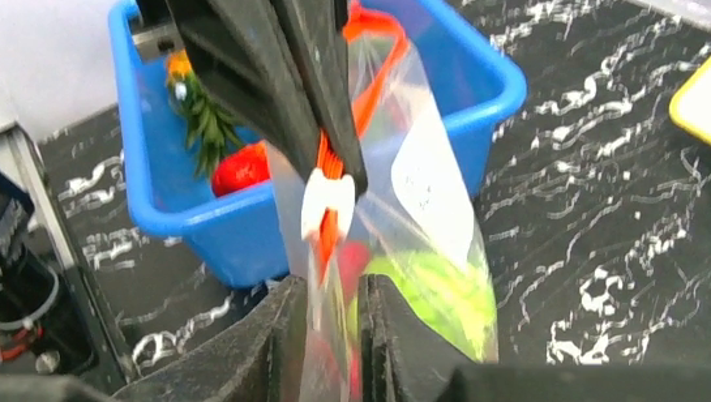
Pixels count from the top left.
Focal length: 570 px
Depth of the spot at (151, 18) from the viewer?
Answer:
approx. 0.196 m
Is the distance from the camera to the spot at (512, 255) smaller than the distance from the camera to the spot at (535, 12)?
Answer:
yes
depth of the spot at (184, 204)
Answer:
approx. 0.510 m
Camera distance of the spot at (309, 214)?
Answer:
approx. 0.148 m
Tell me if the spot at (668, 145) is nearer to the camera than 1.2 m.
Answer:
yes
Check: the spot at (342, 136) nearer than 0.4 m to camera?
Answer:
yes
